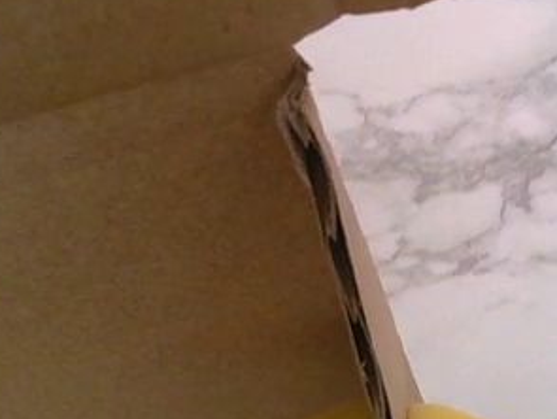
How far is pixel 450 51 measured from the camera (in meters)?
0.32

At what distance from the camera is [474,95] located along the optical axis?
30.0 cm

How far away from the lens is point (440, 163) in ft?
0.95

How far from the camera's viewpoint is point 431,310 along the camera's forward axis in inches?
10.30

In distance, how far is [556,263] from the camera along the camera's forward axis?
25.4 cm

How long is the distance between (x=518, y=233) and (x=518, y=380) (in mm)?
54

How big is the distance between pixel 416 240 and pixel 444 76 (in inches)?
3.08

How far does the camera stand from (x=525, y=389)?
238 millimetres

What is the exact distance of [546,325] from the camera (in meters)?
0.24

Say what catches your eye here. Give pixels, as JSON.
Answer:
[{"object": "box floor", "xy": [36, 325]}]

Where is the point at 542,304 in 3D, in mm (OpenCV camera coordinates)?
(91, 33, 249)

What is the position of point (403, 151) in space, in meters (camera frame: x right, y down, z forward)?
(0.051, -0.023, 0.298)

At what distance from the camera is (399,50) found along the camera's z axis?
32.4cm
